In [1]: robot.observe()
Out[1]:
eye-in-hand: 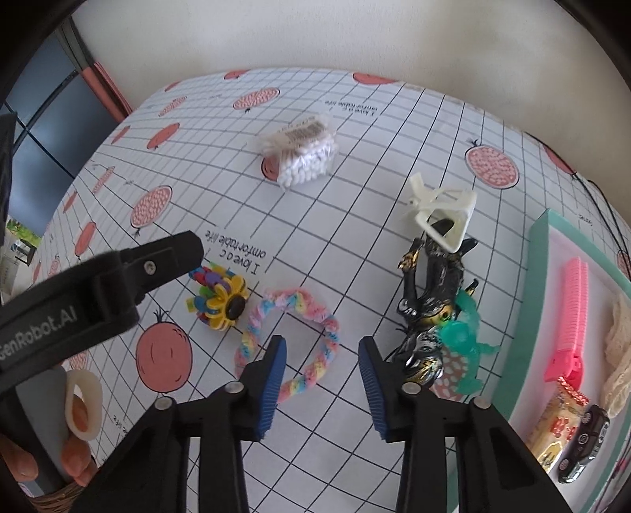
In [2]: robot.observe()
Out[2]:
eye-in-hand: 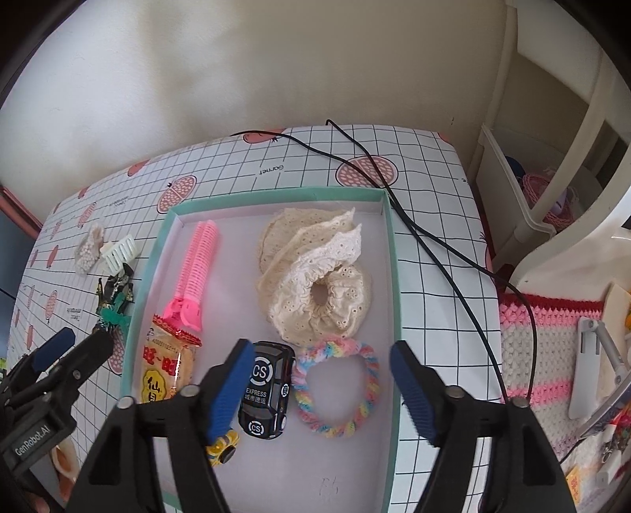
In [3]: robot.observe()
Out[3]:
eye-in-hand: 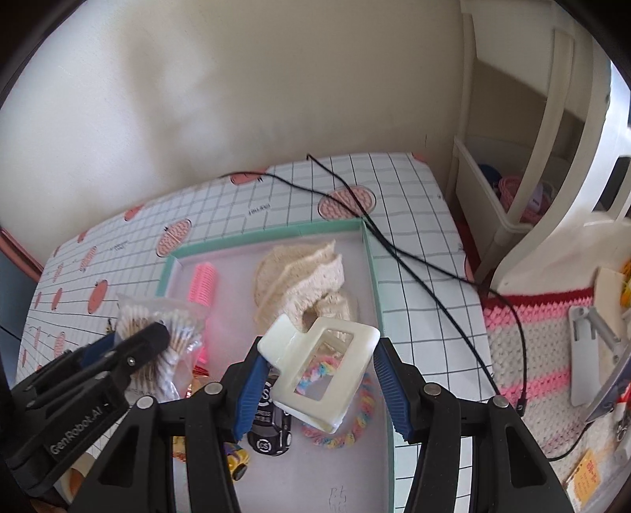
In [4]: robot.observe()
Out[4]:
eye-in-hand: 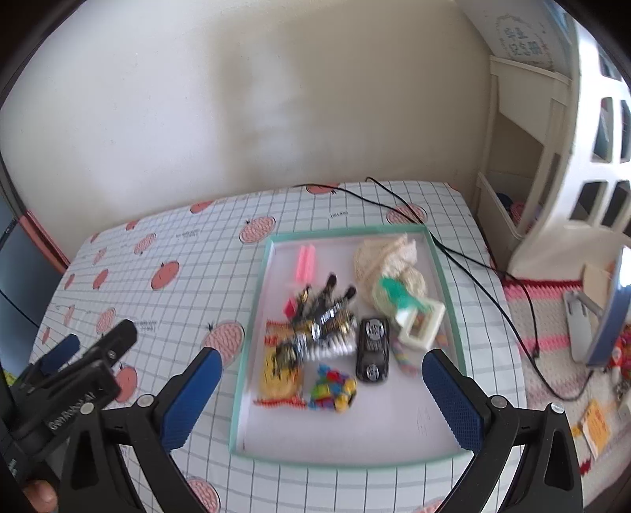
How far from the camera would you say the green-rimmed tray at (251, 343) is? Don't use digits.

two hundred eighty-one millimetres

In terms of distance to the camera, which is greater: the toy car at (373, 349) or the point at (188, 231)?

the point at (188, 231)

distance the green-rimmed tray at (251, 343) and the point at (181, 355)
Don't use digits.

one hundred ten millimetres

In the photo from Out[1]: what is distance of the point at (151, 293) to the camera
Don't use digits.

one hundred ninety millimetres

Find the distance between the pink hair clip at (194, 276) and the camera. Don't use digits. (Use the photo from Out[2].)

one hundred ninety-four millimetres

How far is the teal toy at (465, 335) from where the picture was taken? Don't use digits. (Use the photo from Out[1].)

one hundred eleven millimetres

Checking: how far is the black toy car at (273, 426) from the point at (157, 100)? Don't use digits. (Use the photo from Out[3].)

five hundred sixteen millimetres

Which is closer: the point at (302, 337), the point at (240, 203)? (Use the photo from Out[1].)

the point at (302, 337)

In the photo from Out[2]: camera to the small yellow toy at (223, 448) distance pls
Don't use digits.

one hundred twenty-eight millimetres

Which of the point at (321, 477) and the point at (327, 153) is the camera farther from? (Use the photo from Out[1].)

the point at (327, 153)

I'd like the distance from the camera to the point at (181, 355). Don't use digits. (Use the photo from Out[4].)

two hundred eighty-six millimetres

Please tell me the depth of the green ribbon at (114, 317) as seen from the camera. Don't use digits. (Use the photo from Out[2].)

one hundred ninety-two millimetres

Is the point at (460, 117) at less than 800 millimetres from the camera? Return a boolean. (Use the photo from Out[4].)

true

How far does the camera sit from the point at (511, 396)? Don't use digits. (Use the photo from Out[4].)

one hundred seventy-seven millimetres

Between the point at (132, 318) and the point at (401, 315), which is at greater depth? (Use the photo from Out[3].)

the point at (401, 315)

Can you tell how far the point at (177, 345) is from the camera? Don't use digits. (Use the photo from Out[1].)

one hundred sixty-eight millimetres

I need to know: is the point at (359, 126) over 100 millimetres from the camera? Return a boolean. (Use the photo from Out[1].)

true

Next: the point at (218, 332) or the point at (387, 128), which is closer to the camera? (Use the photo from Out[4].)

the point at (218, 332)

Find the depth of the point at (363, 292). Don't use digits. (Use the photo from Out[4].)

two hundred ninety-three millimetres

